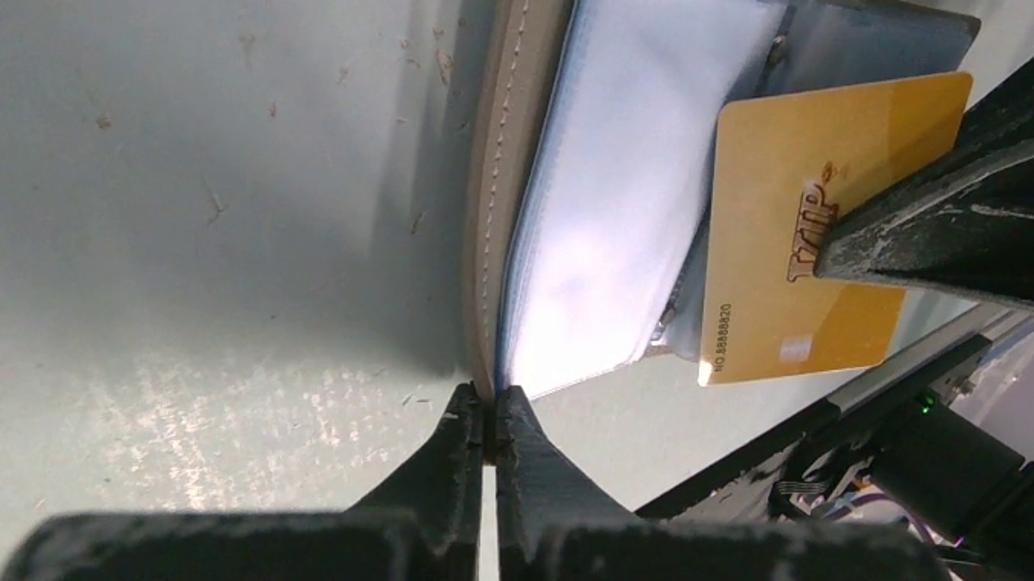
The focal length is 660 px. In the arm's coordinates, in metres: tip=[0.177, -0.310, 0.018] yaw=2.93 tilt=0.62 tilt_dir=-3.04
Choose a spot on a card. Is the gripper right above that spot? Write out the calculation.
Card: pixel (817, 149)
Where the gripper would land: (465, 372)
Gap right in the picture ≈ 0.082 m
Gap up in the picture ≈ 0.044 m
Picture right, in the arm's axes = (cos(yaw), sin(yaw)) = (cos(2.93), sin(2.93)) = (-0.978, 0.210)
Picture up, in the arm's axes = (-sin(yaw), cos(yaw)) = (-0.210, -0.978)
Move = gap right · picture right + gap up · picture up = 0.082 · (-0.978, 0.210) + 0.044 · (-0.210, -0.978) = (-0.089, -0.026) m
Goal = tip + move = (0.177, -0.310) + (-0.089, -0.026) = (0.088, -0.336) m
Distance to move = √((-0.089)² + (-0.026)²) = 0.093 m
Lined up (within 0.02 m)? 0.093 ≥ 0.02, so no
